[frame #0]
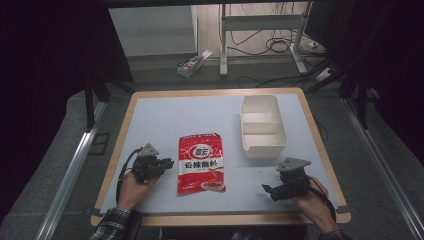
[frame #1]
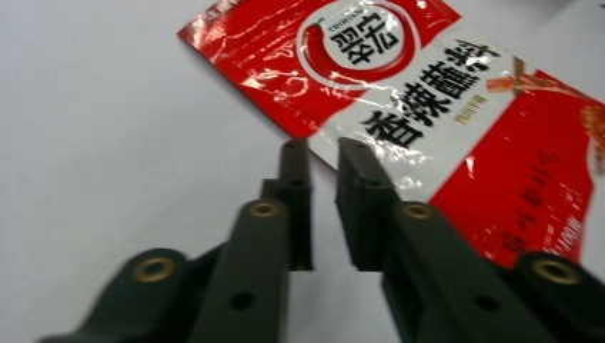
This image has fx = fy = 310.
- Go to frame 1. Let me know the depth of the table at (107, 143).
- approximately 13.9 centimeters
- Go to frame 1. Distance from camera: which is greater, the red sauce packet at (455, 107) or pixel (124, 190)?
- the red sauce packet at (455, 107)
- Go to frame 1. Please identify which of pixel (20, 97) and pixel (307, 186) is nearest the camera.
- pixel (307, 186)
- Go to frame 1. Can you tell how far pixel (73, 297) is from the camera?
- approximately 10.9 centimeters
